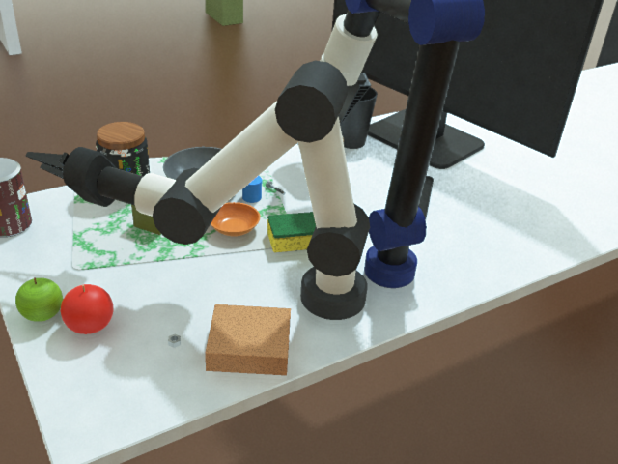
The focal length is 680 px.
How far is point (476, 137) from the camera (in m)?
1.466
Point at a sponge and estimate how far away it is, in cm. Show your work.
Pixel: (291, 231)
Endpoints: (290, 214), (293, 251)
Span in pixels = √((293 − 290)² + (251 − 214)²) = 37 px
Real span ≈ 6.4 cm
Distance = focal length × real span ÷ span in pixels = 680 × 6.4 ÷ 37 = 117.6 cm
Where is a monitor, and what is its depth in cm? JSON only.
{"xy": [493, 74], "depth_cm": 128.1}
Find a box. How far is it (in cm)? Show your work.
Pixel: (248, 339)
Endpoints: (209, 337), (288, 342)
Span in pixels = √((288 − 209)² + (342 − 337)²) = 79 px
Real span ≈ 10.5 cm
Distance = focal length × real span ÷ span in pixels = 680 × 10.5 ÷ 79 = 90.4 cm
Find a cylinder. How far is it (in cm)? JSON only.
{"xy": [253, 190], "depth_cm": 120.8}
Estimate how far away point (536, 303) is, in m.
2.308
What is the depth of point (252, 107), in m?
3.400
